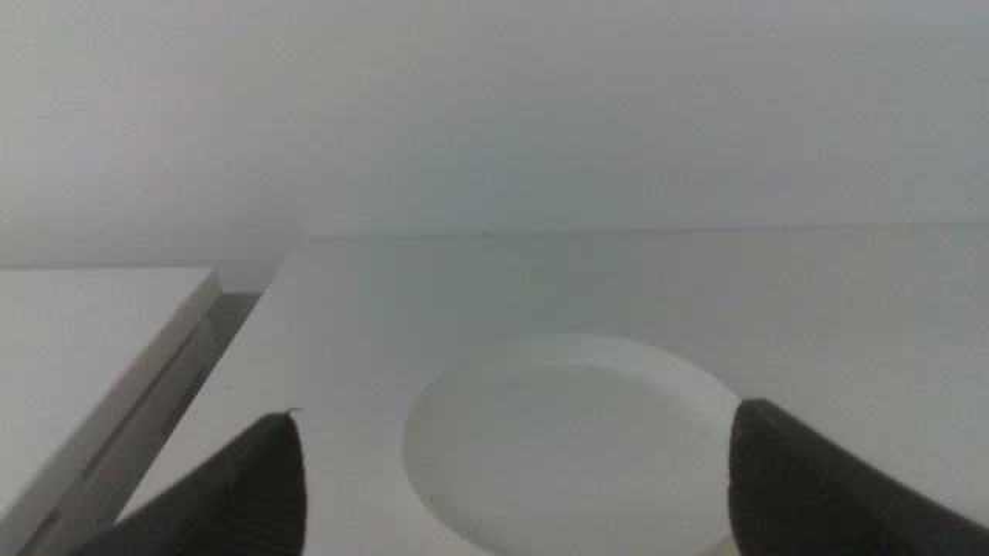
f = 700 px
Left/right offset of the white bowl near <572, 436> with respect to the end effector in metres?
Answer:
right: 0.038
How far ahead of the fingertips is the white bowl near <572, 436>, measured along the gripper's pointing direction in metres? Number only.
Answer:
0.223
